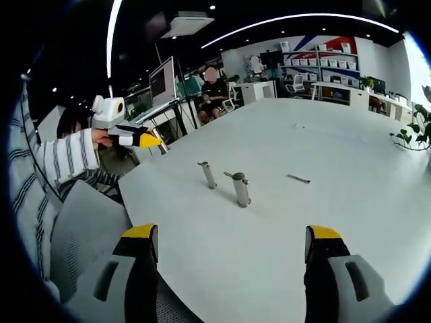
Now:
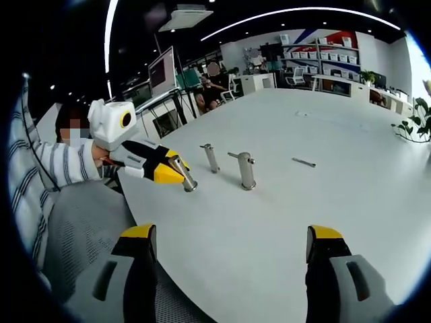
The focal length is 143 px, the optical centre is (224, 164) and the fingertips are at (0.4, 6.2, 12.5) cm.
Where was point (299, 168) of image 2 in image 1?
[294, 184]
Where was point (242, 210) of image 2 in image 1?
[237, 226]
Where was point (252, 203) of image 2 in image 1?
[247, 220]
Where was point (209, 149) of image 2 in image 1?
[206, 167]
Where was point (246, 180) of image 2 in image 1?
[241, 198]
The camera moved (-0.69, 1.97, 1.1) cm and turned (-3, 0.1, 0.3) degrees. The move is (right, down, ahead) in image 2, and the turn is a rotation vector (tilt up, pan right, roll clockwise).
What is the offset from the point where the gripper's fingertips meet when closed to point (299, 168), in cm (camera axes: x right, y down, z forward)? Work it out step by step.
Same point in image 1: (294, 184)
Lens distortion: small
Corrected for the turn = (294, 184) rotated by (3, -0.1, -0.3) degrees = (293, 176)
Disparity in y = 176 − 168 = 8 px, too small to triangulate
Depth ≈ 24.9 cm
Right of the camera ≈ 14.4 cm
Down from the camera ≈ 0.7 cm
Offset = (right, down, depth) − fingertips = (14.4, 0.7, 24.9) − (0.4, 6.2, 12.5) = (14.0, -5.5, 12.4) cm
Is that point where the fingertips would close? no
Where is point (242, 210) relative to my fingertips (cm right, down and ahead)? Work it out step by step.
Same point in image 1: (237, 226)
Lens distortion: small
Corrected for the turn = (237, 226) rotated by (3, -0.1, -0.3) degrees = (237, 217)
Disparity in y = 217 − 210 = 7 px, too small to triangulate
Depth ≈ 20.9 cm
Right of the camera ≈ 2.7 cm
Down from the camera ≈ 7.0 cm
Offset = (right, down, depth) − fingertips = (2.7, 7.0, 20.9) − (0.4, 6.2, 12.5) = (2.3, 0.8, 8.4) cm
Is that point where the fingertips would close? no
